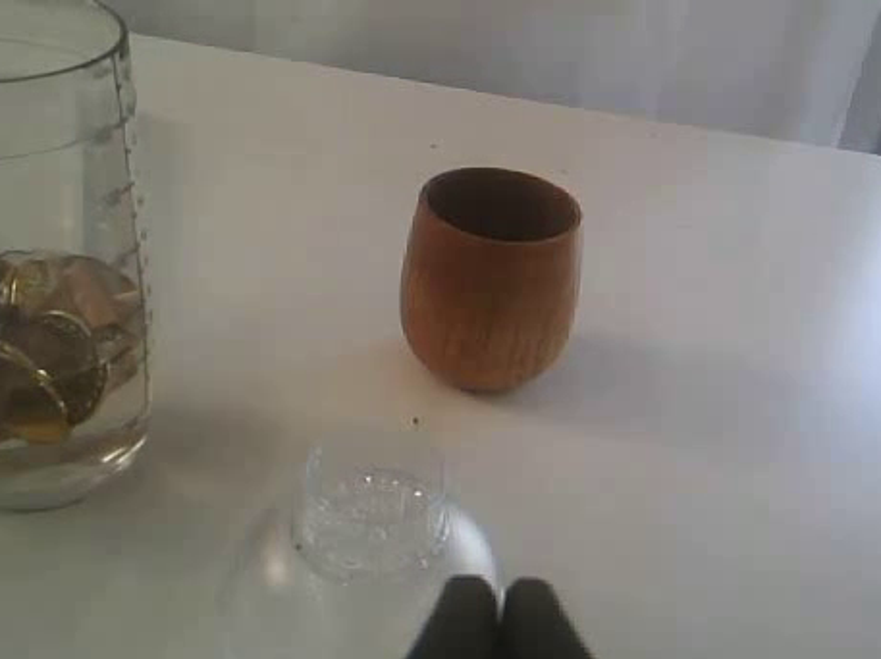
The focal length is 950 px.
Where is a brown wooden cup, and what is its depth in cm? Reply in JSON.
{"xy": [494, 251], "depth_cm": 36.6}
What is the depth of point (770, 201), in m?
0.624
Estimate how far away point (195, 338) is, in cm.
42.6
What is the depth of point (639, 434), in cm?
40.9
